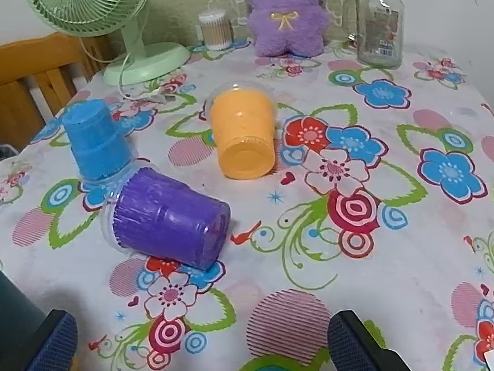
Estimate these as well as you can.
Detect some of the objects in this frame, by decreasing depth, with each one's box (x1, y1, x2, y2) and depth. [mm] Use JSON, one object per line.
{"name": "cotton swab container", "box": [199, 9, 233, 51], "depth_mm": 580}
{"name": "blue cup", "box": [63, 100, 132, 182], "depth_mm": 356}
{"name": "orange cup", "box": [208, 84, 275, 180], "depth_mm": 309}
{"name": "purple cup", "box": [111, 167, 231, 270], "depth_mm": 243}

